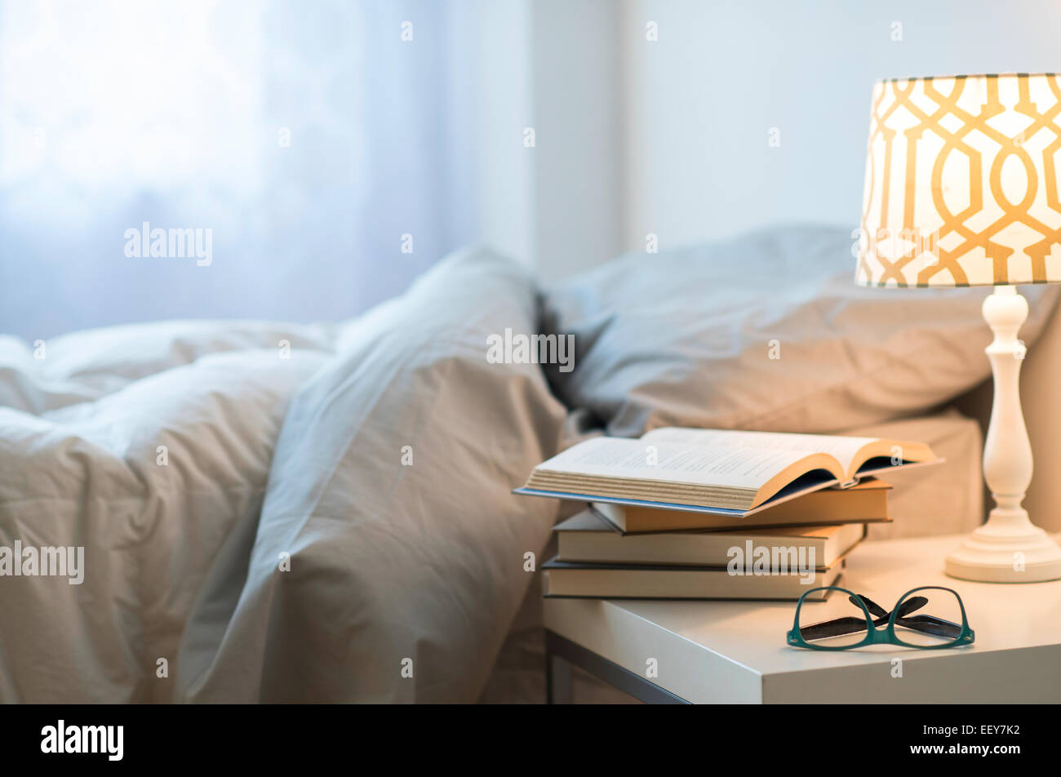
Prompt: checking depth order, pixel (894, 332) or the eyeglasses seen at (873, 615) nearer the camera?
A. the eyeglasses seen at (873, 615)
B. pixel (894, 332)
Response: A

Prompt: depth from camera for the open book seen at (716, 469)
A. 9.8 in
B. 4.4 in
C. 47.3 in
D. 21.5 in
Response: C

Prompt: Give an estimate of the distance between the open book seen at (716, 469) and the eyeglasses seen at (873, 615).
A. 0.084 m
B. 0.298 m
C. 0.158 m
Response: C

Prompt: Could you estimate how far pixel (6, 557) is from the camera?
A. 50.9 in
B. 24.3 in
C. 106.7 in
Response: A

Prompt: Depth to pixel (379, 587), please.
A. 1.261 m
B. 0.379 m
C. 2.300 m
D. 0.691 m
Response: A

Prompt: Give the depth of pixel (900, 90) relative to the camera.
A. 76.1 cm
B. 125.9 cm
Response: B

